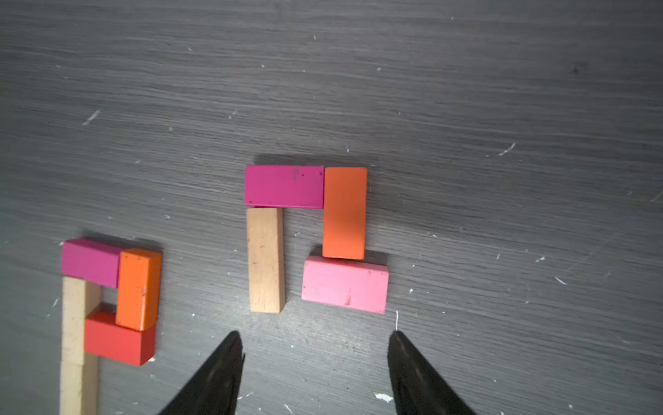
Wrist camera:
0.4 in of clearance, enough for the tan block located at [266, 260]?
no
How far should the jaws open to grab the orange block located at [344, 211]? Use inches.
~1.1 in
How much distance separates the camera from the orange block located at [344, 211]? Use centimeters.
~16.1 cm
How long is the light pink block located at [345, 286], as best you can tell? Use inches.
~2.3 in
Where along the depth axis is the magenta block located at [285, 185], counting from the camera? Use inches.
~6.6 in
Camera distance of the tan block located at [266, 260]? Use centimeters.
~17.3 cm
